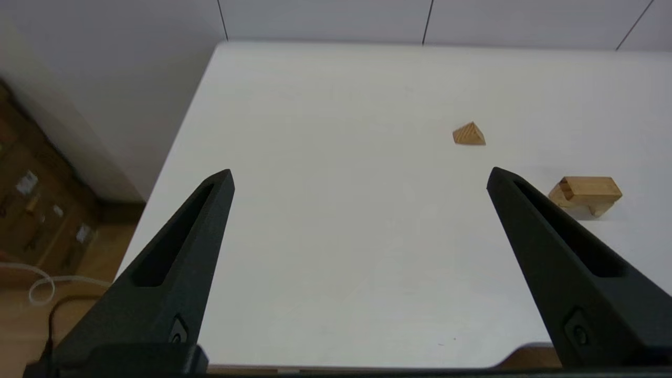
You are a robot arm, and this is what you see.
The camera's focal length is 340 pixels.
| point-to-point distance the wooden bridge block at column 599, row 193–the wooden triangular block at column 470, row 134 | 0.179 m |
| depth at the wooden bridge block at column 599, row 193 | 0.402 m |
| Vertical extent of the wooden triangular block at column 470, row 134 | 0.019 m |
